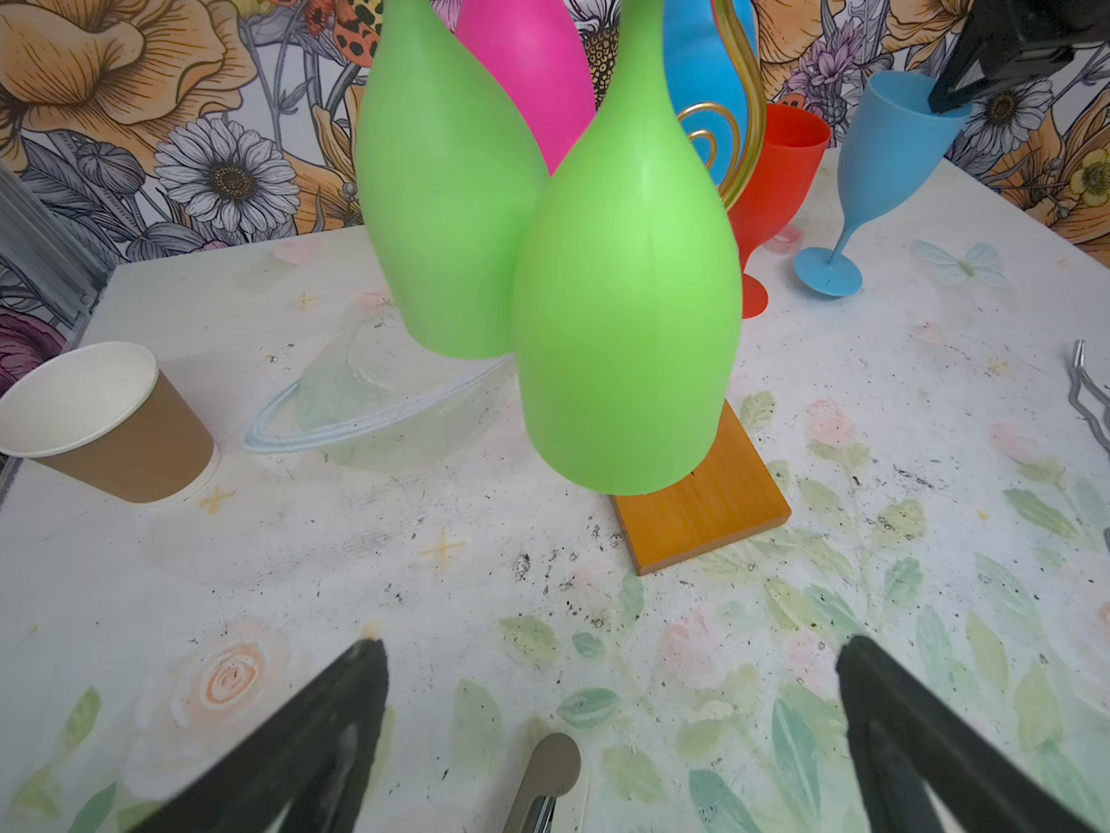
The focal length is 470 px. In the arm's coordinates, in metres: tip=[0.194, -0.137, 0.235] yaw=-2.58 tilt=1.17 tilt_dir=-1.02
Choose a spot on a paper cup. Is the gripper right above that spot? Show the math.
Paper cup: at (78, 403)
Where the gripper would land: (600, 770)
Error right in the image ≈ -0.371 m
Error up in the image ≈ 0.193 m
Image right, in the arm's axes = (cos(yaw), sin(yaw)) = (cos(-2.58), sin(-2.58)) = (-0.846, -0.533)
Image up, in the arm's axes = (-sin(yaw), cos(yaw)) = (0.533, -0.846)
Move = error right · image right + error up · image up = -0.371 · (-0.846, -0.533) + 0.193 · (0.533, -0.846) = (0.417, 0.034) m
Target = tip + move = (0.194, -0.137) + (0.417, 0.034) = (0.611, -0.103) m
Distance to move = √(0.417² + 0.034²) = 0.418 m
Lined up (within 0.02 m)? 0.418 ≥ 0.02, so no
